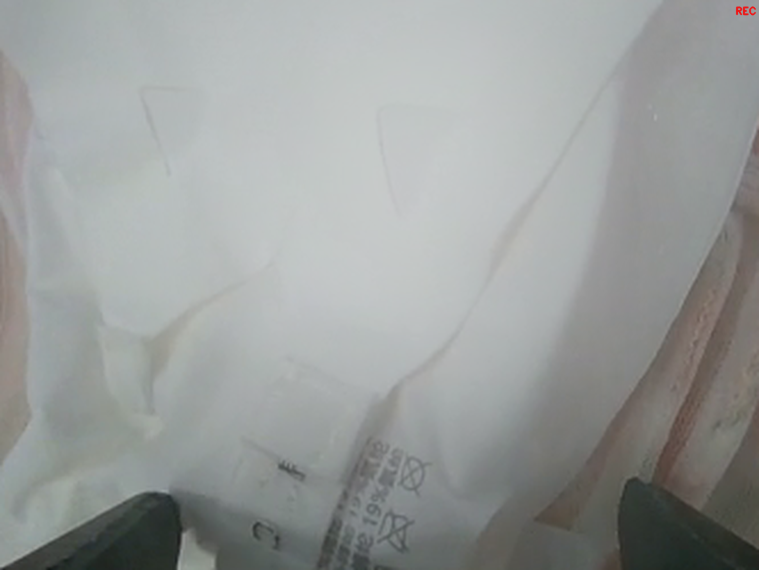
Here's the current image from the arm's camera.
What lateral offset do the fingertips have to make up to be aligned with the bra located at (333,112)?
0.4 in to the left.
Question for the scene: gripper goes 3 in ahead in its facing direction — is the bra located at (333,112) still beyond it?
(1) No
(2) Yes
(1)
